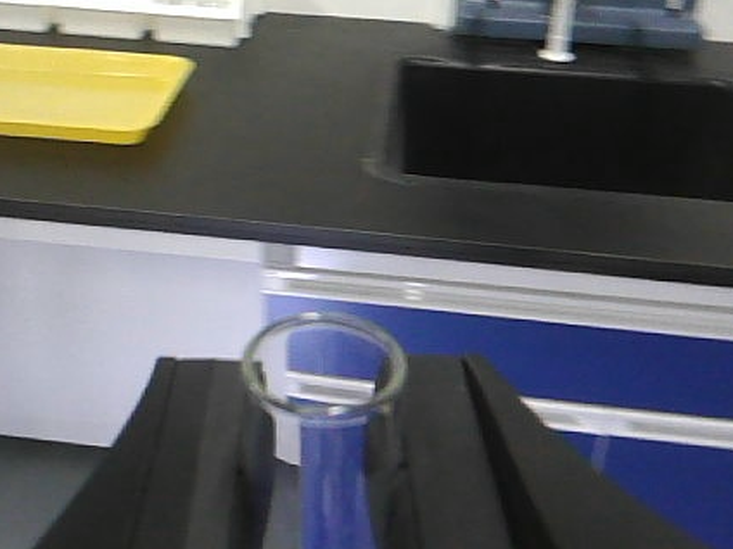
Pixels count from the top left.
Estimate depth: the surface at (x=621, y=536).
Roughly 0.08m

Estimate depth: the surface at (x=159, y=125).
Roughly 1.07m

Estimate depth: the surface at (x=194, y=349).
Roughly 1.46m

